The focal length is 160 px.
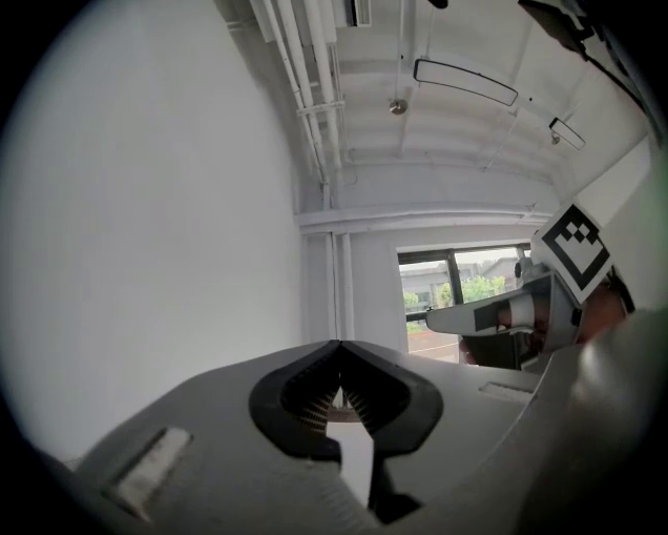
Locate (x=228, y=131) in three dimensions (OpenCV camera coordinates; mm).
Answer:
(-539, -687, 564)

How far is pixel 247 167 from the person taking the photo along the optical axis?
76.6 cm

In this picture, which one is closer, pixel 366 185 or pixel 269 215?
pixel 269 215

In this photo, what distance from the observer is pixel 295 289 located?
56.80 inches

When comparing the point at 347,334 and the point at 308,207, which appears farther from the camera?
the point at 308,207

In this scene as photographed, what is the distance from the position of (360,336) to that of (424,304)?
39.74 inches

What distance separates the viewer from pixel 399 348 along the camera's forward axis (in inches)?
60.91

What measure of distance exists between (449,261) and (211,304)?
8.536 feet

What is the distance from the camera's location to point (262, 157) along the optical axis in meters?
0.919

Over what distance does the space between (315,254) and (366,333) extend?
1.065m

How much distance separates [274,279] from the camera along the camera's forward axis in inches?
41.85

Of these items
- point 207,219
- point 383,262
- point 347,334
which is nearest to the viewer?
point 207,219

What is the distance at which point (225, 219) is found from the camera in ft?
2.025

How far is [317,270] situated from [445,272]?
70.32 inches

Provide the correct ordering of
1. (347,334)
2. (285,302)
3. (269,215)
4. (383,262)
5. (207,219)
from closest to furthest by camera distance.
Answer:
(207,219) → (269,215) → (285,302) → (347,334) → (383,262)

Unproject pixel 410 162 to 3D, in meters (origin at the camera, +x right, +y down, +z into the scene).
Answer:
(1.138, -1.572, 1.971)

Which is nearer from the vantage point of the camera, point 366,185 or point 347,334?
point 347,334

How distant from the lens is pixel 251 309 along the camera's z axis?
0.760 m

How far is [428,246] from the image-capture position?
1.828 metres

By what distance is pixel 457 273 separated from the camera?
1914mm

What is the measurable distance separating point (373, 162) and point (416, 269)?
1653 millimetres

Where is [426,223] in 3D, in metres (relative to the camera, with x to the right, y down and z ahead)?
(1.079, -0.511, 1.648)

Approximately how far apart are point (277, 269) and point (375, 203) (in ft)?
4.722
